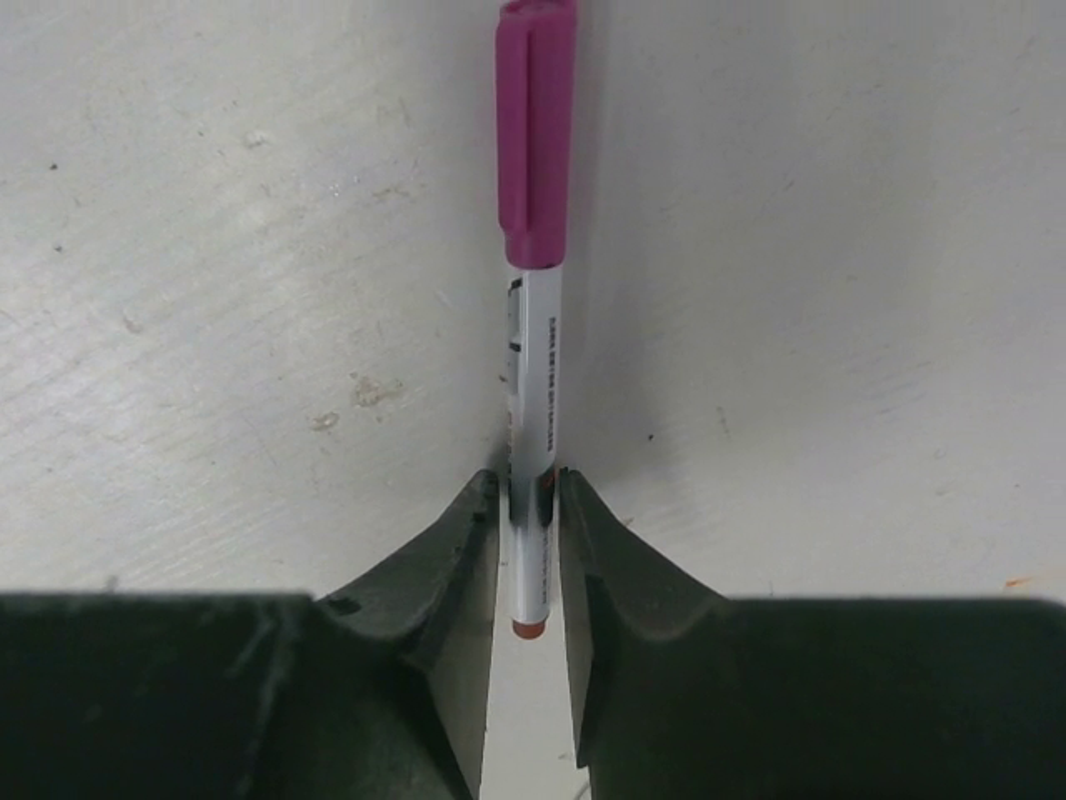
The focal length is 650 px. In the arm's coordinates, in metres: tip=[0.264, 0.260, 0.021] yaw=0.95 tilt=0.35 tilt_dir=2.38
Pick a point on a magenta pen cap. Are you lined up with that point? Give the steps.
Magenta pen cap: pixel (535, 134)
Spot straight below the gripper: (529, 481)
Gap right in the image ~ 0.001 m
Gap up in the image ~ 0.076 m
Image right, in the arm's axes = (cos(yaw), sin(yaw)) = (cos(0.95), sin(0.95)) = (0.582, 0.813)
Image up, in the arm's axes = (-sin(yaw), cos(yaw)) = (-0.813, 0.582)
Move = gap right * image right + gap up * image up = 0.001 * (0.582, 0.813) + 0.076 * (-0.813, 0.582) = (-0.061, 0.045) m
Target = tip + move = (0.264, 0.260) + (-0.061, 0.045) = (0.203, 0.305) m
Distance to move = sqrt((-0.061)**2 + 0.045**2) = 0.076 m
Lined up (within 0.02 m)? 0.076 >= 0.02, so no
